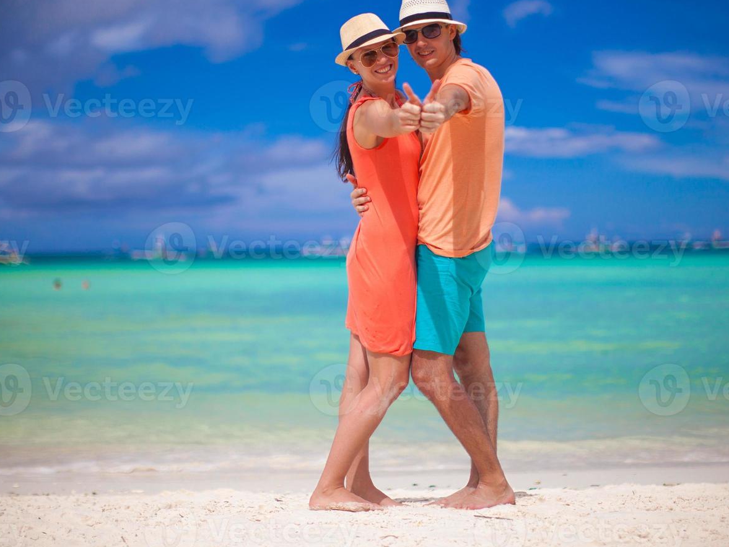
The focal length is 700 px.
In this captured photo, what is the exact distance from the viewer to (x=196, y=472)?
485cm

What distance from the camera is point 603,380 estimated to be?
7.92m

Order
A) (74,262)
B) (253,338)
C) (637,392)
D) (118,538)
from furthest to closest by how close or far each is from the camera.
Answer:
(74,262) > (253,338) > (637,392) > (118,538)

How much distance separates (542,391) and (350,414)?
4.72 metres

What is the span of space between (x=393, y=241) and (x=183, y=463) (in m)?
2.93

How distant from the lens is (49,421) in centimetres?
630

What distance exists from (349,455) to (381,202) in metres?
1.12

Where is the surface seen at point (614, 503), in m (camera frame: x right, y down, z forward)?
(1.18, 1.09, 3.30)

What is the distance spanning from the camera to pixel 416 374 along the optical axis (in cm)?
306

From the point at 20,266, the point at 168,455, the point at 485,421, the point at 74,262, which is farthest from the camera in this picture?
the point at 74,262

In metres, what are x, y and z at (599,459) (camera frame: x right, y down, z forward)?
(1.66, 1.31, 4.95)

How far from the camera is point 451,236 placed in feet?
9.93

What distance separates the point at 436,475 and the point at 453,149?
2.45 m

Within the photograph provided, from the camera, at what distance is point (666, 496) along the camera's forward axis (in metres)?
3.43

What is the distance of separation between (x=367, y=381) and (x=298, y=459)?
2049 mm

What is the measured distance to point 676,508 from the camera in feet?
10.3

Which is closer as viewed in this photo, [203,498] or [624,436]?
[203,498]

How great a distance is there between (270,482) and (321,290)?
65.0 ft

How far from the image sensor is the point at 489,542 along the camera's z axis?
8.64ft

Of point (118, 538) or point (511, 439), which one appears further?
point (511, 439)

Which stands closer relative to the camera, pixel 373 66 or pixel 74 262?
pixel 373 66

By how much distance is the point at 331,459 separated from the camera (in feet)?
10.3

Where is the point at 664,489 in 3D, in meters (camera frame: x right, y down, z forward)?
(1.56, 1.12, 3.62)
